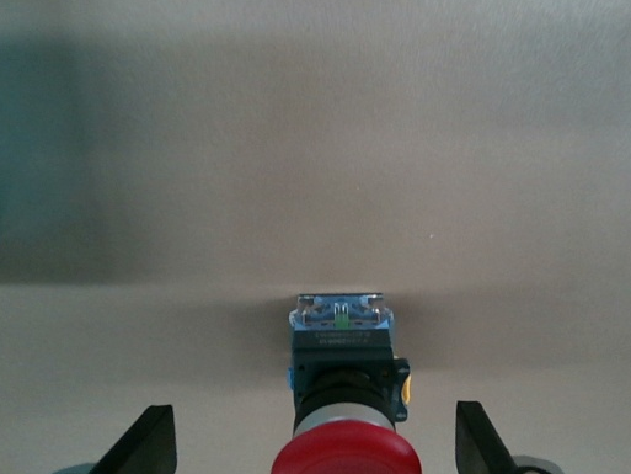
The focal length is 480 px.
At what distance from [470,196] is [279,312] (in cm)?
8.5

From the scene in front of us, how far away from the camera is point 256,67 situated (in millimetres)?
153

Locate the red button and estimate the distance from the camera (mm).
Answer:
[345, 470], 126 mm

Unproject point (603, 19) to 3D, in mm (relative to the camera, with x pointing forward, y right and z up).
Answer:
(143, 91, 69)

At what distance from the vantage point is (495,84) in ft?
0.500

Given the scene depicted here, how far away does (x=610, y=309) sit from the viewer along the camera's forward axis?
0.185 metres

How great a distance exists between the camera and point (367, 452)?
0.407 ft

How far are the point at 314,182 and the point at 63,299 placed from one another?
0.353ft

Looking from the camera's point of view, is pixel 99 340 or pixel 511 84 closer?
pixel 511 84

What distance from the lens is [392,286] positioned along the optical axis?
0.183m

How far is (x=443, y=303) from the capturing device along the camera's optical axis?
186 millimetres

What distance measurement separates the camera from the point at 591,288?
18.2cm

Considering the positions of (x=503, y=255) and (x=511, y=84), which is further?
(x=503, y=255)

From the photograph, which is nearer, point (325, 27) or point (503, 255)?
point (325, 27)

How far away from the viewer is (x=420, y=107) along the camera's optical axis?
0.513 ft

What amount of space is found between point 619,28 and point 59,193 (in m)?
0.195

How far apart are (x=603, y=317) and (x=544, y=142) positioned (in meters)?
0.081

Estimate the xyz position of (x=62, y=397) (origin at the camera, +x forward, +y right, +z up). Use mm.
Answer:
(208, -107, -68)
